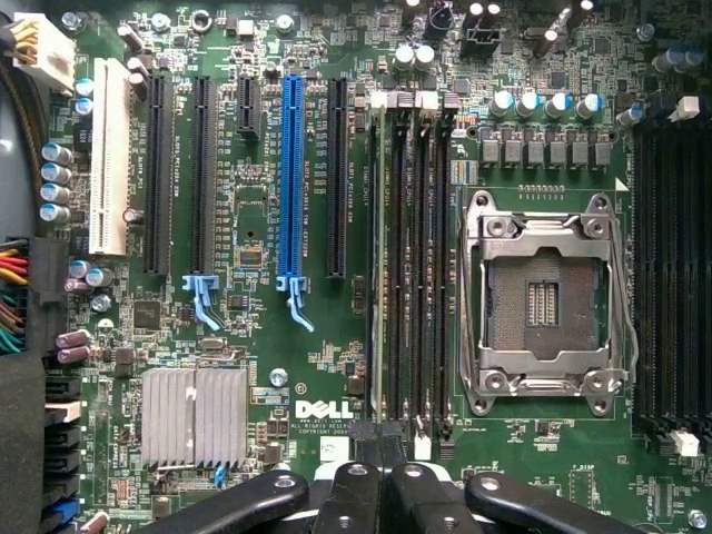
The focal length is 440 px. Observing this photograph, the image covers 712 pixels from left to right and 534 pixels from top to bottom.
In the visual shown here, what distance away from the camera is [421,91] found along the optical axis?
0.201 meters

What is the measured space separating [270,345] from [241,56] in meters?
0.137

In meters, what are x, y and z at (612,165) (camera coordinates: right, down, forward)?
(0.122, -0.051, 0.206)

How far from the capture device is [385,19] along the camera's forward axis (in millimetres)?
206

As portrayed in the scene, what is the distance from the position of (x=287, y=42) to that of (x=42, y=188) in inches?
5.11

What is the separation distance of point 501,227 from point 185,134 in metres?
0.153

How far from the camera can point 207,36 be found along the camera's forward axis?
0.675 ft

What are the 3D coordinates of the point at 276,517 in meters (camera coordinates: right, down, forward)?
(-0.015, 0.047, 0.084)

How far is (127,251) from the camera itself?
0.203 meters

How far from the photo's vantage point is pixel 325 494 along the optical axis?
9.2 cm

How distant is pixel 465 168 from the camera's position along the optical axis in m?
0.205

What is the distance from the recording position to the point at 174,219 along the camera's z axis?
204 mm

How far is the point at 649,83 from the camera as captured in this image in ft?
0.679

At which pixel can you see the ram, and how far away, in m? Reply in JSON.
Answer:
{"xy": [379, 278], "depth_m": 0.198}

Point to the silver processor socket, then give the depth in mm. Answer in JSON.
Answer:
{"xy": [545, 302], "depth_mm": 203}

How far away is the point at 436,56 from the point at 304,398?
0.173m
